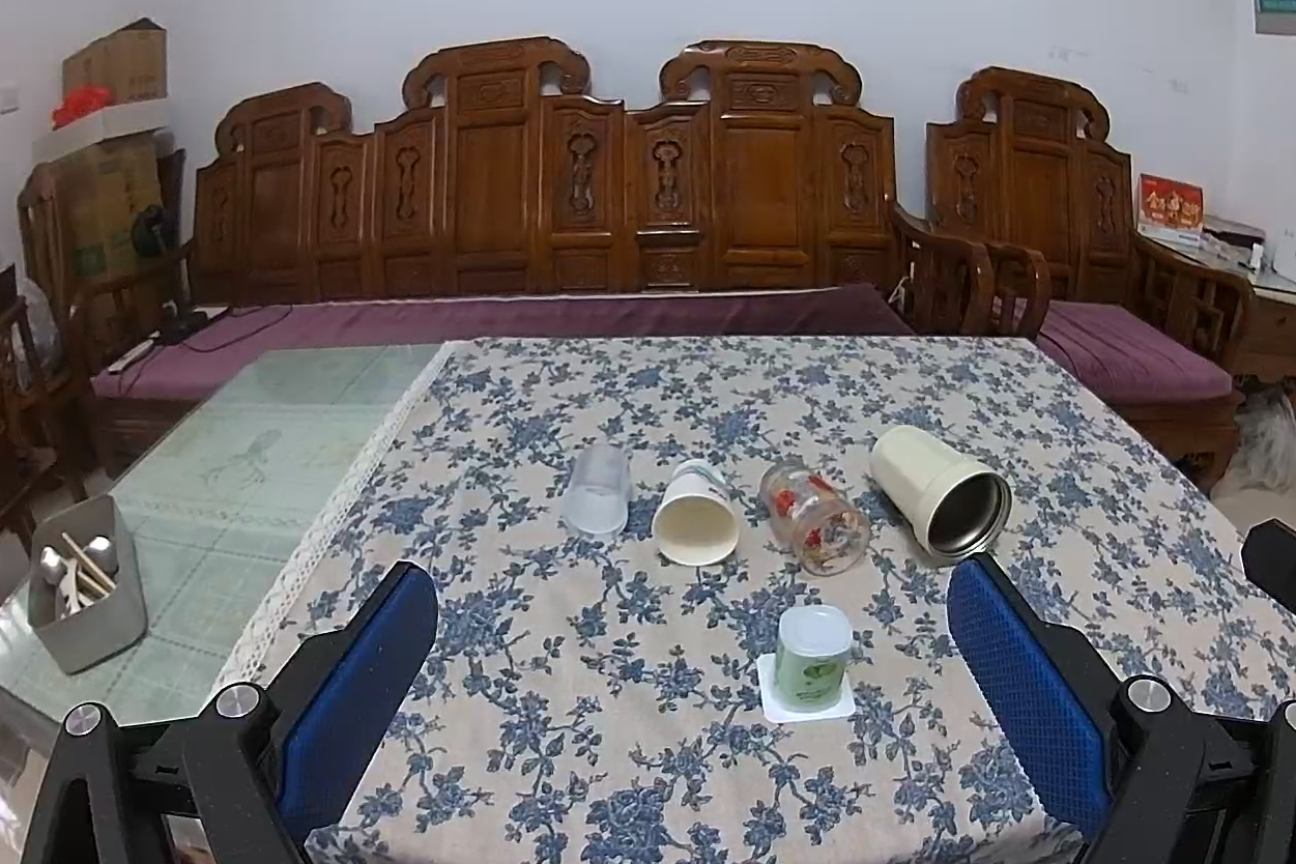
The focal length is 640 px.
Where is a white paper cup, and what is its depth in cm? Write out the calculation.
Position in the image: (697, 528)
Opposite edges: (660, 499), (738, 533)
Size in pixels = √((738 - 660)² + (533 - 499)²) = 85 px
Physical size ≈ 7.1 cm
Distance from the camera = focal length · physical size / size in pixels = 640 · 7.1 / 85 = 53.5 cm
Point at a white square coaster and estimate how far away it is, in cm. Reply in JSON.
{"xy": [841, 706], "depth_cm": 38.7}
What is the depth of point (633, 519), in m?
0.583
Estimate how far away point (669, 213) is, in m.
1.585
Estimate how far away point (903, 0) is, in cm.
143.8
